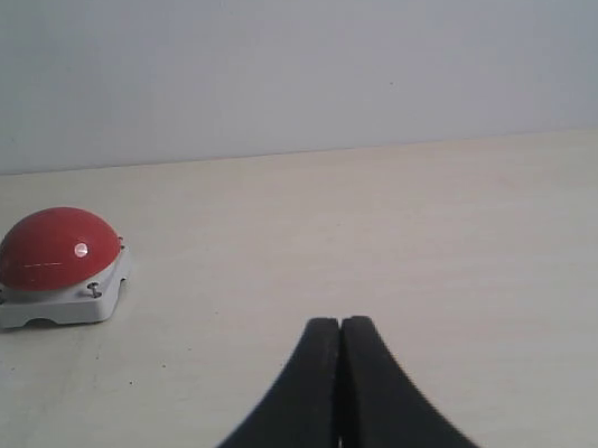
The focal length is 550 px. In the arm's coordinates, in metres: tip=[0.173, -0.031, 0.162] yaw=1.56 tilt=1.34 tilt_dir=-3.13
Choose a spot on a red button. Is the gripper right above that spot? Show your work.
Red button: pixel (58, 250)
Where the gripper would land: below the image
Error right in the image: about -0.216 m
Error up in the image: about 0.249 m
Image right, in the arm's axes = (cos(yaw), sin(yaw)) = (cos(1.56), sin(1.56)) = (0.011, 1.000)
Image up, in the arm's axes = (-sin(yaw), cos(yaw)) = (-1.000, 0.011)
Move = error right * image right + error up * image up = -0.216 * (0.011, 1.000) + 0.249 * (-1.000, 0.011) = (-0.251, -0.213) m
New position = tip + move = (0.173, -0.031) + (-0.251, -0.213) = (-0.078, -0.244) m
Distance to move = sqrt((-0.251)^2 + (-0.213)^2) = 0.329 m
Lined up (within 0.02 m)? 0.329 >= 0.02, so no
